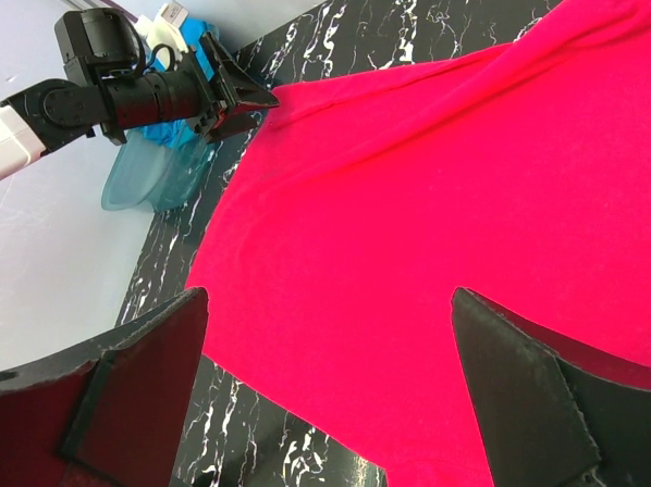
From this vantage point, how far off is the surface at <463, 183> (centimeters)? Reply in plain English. The surface at <463, 183> lies at roughly 37.4 cm from the camera.
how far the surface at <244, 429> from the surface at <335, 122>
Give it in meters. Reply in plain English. From the surface at <244, 429> to the surface at <335, 122> it is 0.370 m.
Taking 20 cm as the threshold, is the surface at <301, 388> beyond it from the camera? yes
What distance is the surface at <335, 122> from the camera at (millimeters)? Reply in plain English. The z-distance from the camera to the surface at <335, 122> is 531 mm.
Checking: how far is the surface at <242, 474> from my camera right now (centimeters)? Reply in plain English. The distance between the lens and the surface at <242, 474> is 42.7 cm.
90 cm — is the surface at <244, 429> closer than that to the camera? yes
